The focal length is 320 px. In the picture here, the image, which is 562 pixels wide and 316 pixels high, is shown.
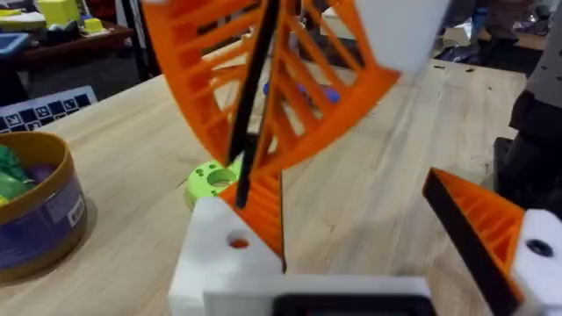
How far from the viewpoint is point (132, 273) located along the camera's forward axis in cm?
32.8

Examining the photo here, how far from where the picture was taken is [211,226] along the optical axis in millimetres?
111

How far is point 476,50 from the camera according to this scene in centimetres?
152.1

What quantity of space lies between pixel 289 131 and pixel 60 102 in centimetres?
159.1

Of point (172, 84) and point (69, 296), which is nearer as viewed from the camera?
point (172, 84)

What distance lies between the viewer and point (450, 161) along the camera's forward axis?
19.38 inches

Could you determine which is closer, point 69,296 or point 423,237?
point 69,296

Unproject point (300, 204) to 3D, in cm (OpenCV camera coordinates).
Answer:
(2.8, 5.6, 41.0)

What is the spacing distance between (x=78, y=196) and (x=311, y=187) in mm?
276

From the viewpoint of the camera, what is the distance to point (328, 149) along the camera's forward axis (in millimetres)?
513

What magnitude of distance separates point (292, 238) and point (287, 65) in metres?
0.281

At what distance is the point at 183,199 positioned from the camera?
41.7 cm

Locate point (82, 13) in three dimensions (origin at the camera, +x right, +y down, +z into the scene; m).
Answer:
(-0.927, -0.697, 1.509)

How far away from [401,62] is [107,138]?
21.34 inches

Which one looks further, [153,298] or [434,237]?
[434,237]

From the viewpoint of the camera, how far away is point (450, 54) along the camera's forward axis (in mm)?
1470

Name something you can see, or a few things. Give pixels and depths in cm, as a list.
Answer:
- bucket [36, 211]: 28.9 cm
- white holder [223, 262]: 9.9 cm

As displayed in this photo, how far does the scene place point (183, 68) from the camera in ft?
0.399
